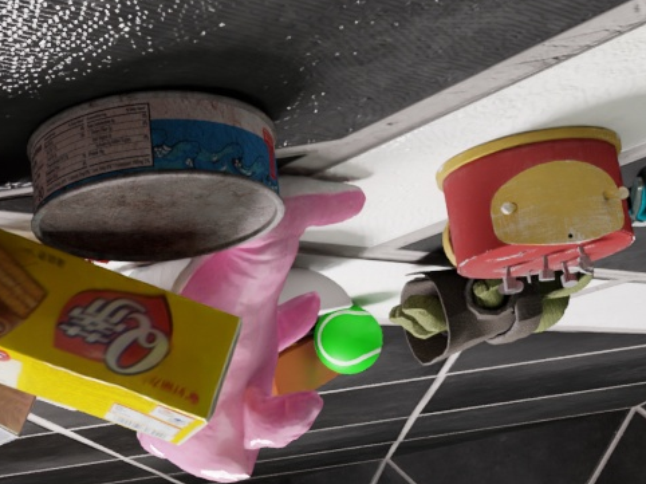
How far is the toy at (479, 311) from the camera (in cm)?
104.0
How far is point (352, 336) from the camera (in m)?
1.135
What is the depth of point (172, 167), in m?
0.615
